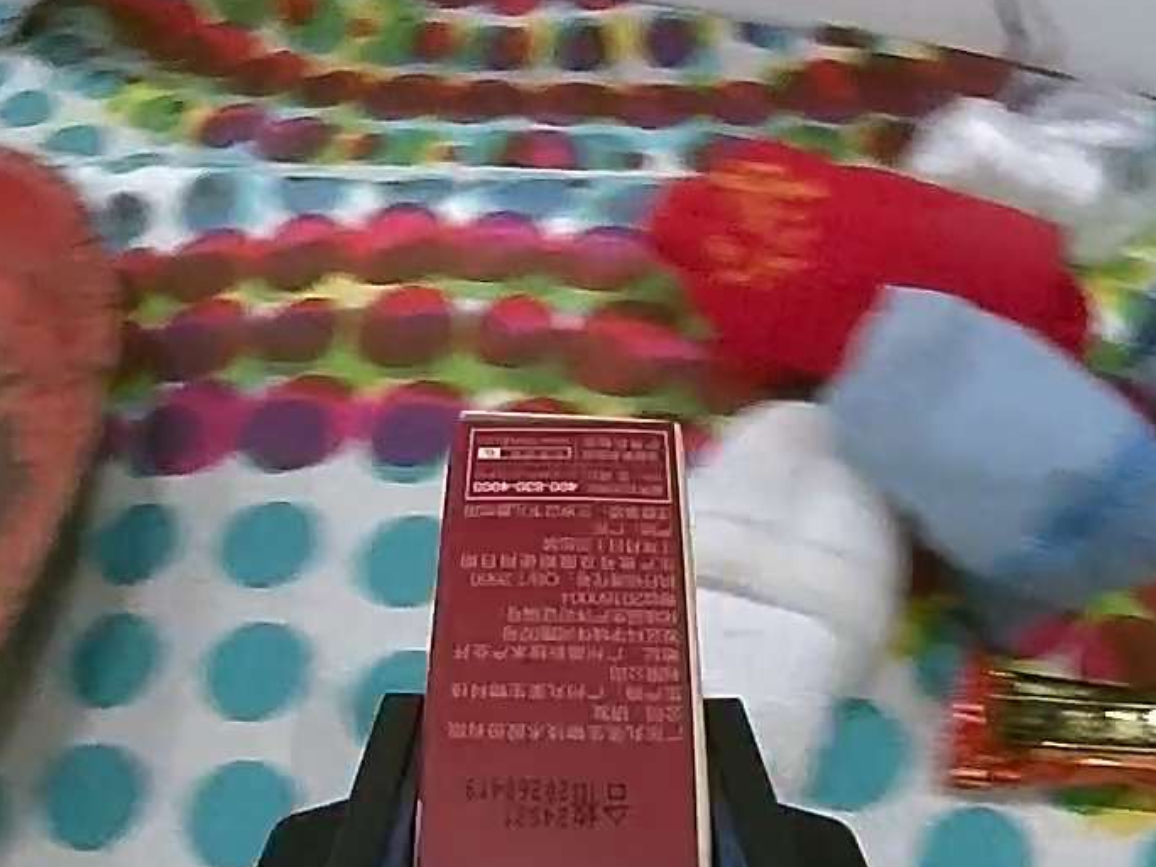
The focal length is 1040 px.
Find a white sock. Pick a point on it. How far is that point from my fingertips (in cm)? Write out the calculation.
Where the fingertips would meet: at (567, 749), depth ≈ 12.9 cm
White sock: at (798, 548), depth ≈ 18.6 cm
Ahead = object depth − fingertip depth = 18.6 − 12.9 = 5.7 cm
Right of the fingertips ≈ 4.3 cm
Down from the fingertips ≈ -2.1 cm
Straight-line distance = √(ahead² + right² + down²) = √(5.7² + 4.3² + (-2.1)²) = 7.4 cm
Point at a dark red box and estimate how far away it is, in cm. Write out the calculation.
Pixel: (561, 649)
Edge pixels: (425, 693), (702, 699)
Apparent size = √((702 − 425)² + (699 − 693)²) = 277 px
Real size ≈ 2.8 cm
Depth = focal length × real size / apparent size = 1040 × 2.8 / 277 = 10.5 cm
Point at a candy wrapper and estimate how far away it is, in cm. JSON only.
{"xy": [1087, 719], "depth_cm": 17.2}
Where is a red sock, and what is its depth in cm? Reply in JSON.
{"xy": [830, 261], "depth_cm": 22.6}
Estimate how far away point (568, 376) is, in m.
0.262
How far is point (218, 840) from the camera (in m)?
0.188
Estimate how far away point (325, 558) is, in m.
0.231
